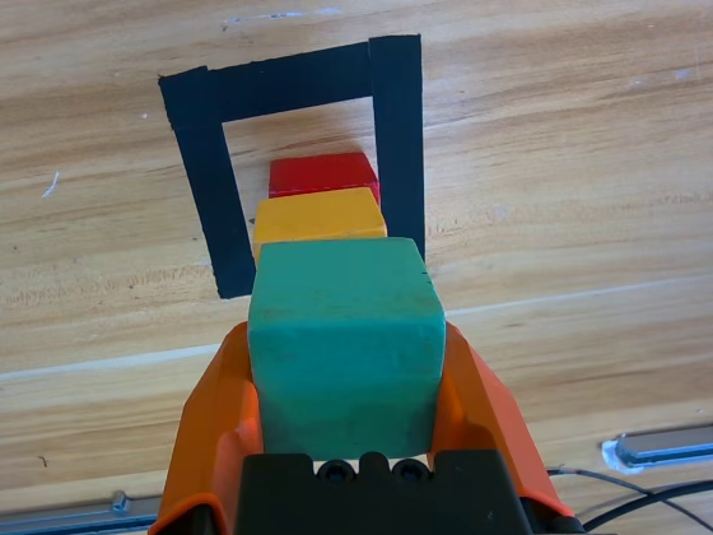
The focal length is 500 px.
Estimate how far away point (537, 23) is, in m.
0.188
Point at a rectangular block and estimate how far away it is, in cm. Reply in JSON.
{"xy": [348, 328], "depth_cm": 10.2}
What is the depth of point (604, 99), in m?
0.204
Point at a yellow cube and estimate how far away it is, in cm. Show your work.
Location: (341, 213)
Edge pixels: (253, 231), (378, 207)
Size in the image = √((378 − 253)² + (231 − 207)²) = 127 px
True size ≈ 4.0 cm
Distance = focal length × true size / size in the image = 500 × 4.0 / 127 = 15.7 cm
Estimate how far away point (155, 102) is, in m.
0.200
